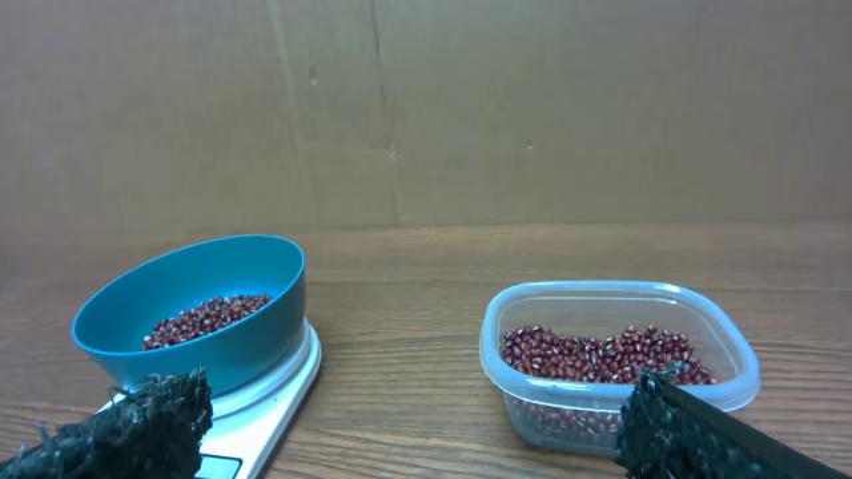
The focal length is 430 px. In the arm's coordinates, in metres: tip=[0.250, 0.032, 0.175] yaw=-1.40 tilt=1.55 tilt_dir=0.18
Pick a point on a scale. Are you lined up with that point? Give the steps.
Scale: pixel (253, 410)
Where the gripper would land if lowered straight down: below the picture
Gap right in the picture ≈ -0.141 m
Gap up in the picture ≈ 0.156 m
Picture right, in the arm's axes = (cos(yaw), sin(yaw)) = (cos(-1.40), sin(-1.40)) = (0.170, -0.985)
Picture up, in the arm's axes = (-sin(yaw), cos(yaw)) = (0.985, 0.170)
Move = gap right × picture right + gap up × picture up = -0.141 × (0.170, -0.985) + 0.156 × (0.985, 0.170) = (0.130, 0.165) m
Target = tip + move = (0.250, 0.032) + (0.130, 0.165) = (0.380, 0.197) m
Length of the move = √(0.130² + 0.165²) = 0.210 m
Lined up (within 0.02 m)? 0.210 ≥ 0.02, so no
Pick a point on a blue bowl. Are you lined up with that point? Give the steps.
Blue bowl: pixel (249, 264)
Where the gripper would land if lowered straight down: below the picture
Gap right in the picture ≈ -0.180 m
Gap up in the picture ≈ 0.288 m
Picture right, in the arm's axes = (cos(yaw), sin(yaw)) = (cos(-1.40), sin(-1.40)) = (0.170, -0.985)
Picture up, in the arm's axes = (-sin(yaw), cos(yaw)) = (0.985, 0.170)
Move = gap right × picture right + gap up × picture up = -0.180 × (0.170, -0.985) + 0.288 × (0.985, 0.170) = (0.253, 0.226) m
Target = tip + move = (0.250, 0.032) + (0.253, 0.226) = (0.503, 0.258) m
Length of the move = √(0.253² + 0.226²) = 0.339 m
Lined up (within 0.02 m)? 0.339 ≥ 0.02, so no
